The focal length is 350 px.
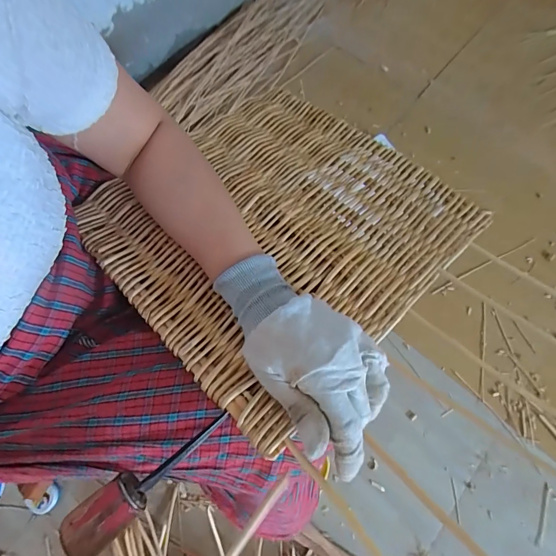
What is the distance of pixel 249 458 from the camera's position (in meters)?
0.336

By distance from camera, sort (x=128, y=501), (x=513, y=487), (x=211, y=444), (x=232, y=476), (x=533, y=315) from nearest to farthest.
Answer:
1. (x=128, y=501)
2. (x=211, y=444)
3. (x=232, y=476)
4. (x=513, y=487)
5. (x=533, y=315)

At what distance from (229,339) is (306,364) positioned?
102 mm

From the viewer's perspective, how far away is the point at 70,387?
347 mm

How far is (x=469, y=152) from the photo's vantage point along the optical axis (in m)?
0.894

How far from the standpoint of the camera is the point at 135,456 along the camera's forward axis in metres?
0.333

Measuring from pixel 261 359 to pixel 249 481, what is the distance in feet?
0.514

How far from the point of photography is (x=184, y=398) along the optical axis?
32.7 centimetres

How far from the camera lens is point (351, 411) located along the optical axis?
0.265 metres

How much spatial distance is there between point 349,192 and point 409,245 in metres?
0.093

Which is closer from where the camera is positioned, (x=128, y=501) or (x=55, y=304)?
(x=128, y=501)

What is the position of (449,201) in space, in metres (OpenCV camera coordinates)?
(0.198, -0.089, 0.414)

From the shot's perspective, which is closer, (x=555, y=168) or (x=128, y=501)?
(x=128, y=501)

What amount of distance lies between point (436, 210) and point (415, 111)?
648mm

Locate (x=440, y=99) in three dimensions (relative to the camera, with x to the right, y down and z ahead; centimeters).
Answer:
(44.4, -49.2, 95.9)

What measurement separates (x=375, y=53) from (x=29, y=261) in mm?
1034

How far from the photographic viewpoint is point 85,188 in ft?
1.386

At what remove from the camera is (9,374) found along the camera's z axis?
1.071 ft

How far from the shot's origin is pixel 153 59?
0.860 meters

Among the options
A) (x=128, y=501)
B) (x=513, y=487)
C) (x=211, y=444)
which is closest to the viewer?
(x=128, y=501)

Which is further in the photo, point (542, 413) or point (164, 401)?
point (542, 413)

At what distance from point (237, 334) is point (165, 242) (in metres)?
0.131

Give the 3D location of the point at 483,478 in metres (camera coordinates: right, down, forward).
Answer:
(0.397, 0.386, 0.730)
